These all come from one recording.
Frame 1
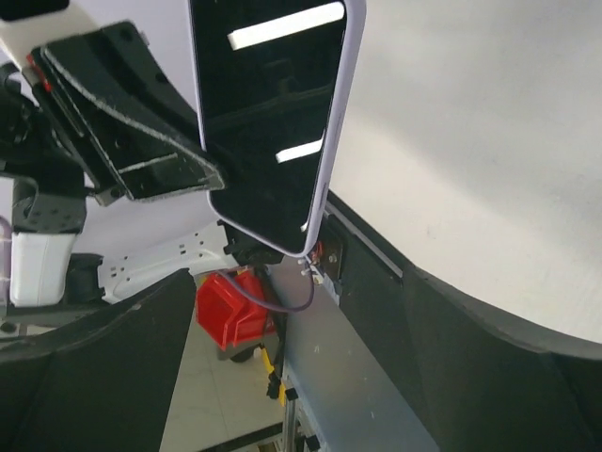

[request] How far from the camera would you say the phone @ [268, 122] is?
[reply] 168mm.
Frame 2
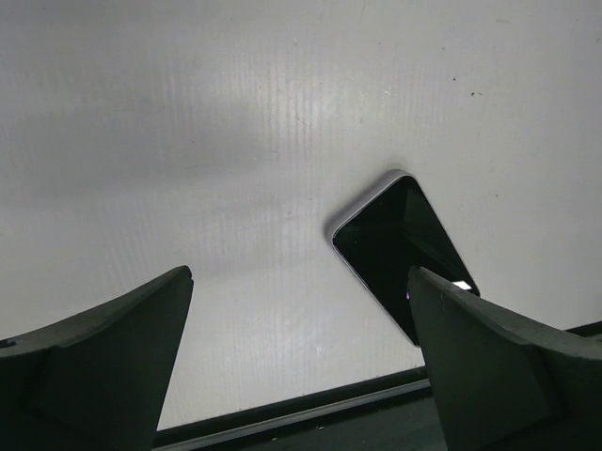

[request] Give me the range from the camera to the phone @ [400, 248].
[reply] 258mm.
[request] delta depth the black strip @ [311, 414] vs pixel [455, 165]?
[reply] 43mm.
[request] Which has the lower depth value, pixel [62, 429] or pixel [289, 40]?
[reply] Pixel [62, 429].
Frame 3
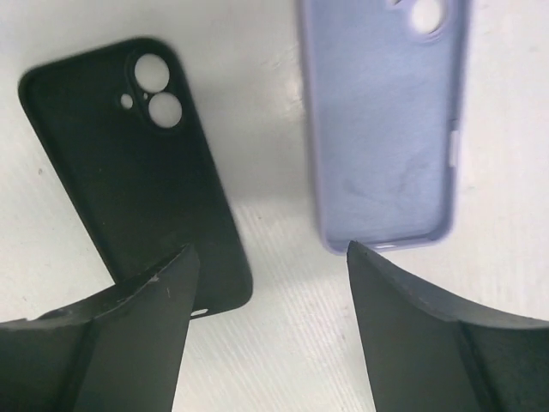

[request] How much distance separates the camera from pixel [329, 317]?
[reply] 220mm.
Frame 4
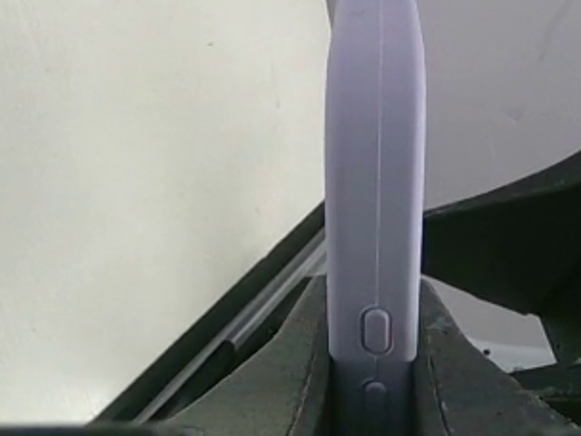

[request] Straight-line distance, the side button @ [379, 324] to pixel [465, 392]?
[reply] 16mm.
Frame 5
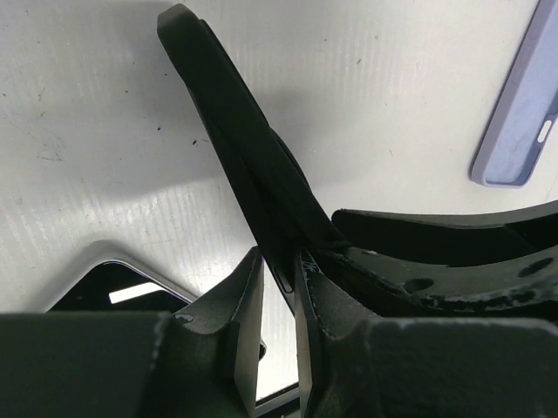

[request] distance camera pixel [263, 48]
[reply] 150mm.
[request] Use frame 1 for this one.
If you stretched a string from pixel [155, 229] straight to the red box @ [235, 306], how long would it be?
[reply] 255mm.
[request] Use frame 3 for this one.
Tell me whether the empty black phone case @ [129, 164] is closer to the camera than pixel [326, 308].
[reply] Yes.
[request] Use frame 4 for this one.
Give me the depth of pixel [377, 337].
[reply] 99mm.
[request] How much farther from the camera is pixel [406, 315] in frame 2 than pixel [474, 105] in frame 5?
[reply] 69mm.
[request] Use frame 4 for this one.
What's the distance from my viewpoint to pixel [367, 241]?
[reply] 95mm.
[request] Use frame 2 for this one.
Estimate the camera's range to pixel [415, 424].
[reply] 338mm.
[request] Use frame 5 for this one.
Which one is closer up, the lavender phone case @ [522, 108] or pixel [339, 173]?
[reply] Pixel [339, 173].
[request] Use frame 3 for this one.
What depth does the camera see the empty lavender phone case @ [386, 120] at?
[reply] 169mm.
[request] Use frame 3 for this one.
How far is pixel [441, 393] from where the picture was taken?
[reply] 69mm.
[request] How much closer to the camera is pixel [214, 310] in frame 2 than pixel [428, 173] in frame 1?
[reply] 110mm.
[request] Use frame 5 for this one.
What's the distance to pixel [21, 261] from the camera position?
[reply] 150mm.
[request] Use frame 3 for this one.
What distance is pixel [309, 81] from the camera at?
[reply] 165mm.
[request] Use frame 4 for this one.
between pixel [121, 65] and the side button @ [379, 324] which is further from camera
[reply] Pixel [121, 65].
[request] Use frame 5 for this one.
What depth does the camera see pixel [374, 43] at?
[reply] 170mm.
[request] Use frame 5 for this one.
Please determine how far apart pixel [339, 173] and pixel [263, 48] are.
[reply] 80mm.
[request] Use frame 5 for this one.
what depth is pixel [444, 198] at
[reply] 245mm.
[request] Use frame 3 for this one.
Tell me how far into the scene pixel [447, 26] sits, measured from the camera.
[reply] 155mm.
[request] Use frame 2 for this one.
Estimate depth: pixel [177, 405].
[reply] 256mm.
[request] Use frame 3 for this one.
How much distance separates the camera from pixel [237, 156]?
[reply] 178mm.
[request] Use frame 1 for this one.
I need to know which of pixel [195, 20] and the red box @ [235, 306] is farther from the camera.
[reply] The red box @ [235, 306].
